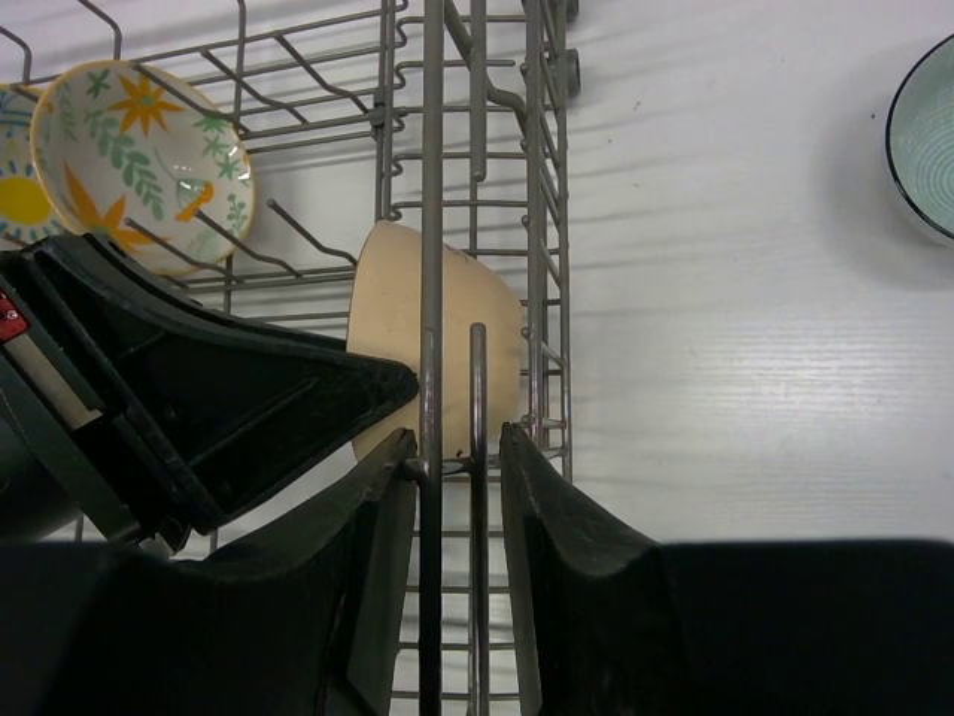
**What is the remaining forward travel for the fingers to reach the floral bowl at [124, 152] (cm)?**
Along where the gripper points, the separation between its tips and the floral bowl at [124, 152] is 25.2 cm.

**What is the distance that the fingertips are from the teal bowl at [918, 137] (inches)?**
Measured from the fingertips, the teal bowl at [918, 137] is 11.8 in away.

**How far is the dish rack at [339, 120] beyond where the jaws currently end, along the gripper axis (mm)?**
Ignoring sideways offset, the dish rack at [339, 120] is ahead of the fingertips along the gripper's pointing direction by 293 mm.

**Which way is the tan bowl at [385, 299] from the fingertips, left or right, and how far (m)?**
The left/right displacement of the tan bowl at [385, 299] relative to the tool tip is 0.030 m to the left.

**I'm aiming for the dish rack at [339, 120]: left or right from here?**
In this image, the dish rack at [339, 120] sits on the gripper's left.

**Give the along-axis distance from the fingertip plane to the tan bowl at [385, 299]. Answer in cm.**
For the fingertips to be even with the tan bowl at [385, 299], the arm must advance 8.1 cm.

